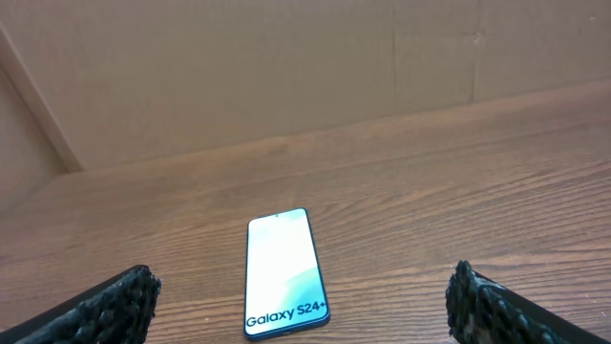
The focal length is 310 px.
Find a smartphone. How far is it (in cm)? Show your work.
Location: (284, 299)
Endpoints: (245, 282), (318, 265)
Span in pixels = √((318 - 245)² + (282 - 265)²) = 75 px
Real span ≈ 7.4 cm
Distance = focal length · real span / span in pixels = 310 · 7.4 / 75 = 30.6 cm
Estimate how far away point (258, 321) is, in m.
0.27
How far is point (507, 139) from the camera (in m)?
0.46
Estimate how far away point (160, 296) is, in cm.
32.3
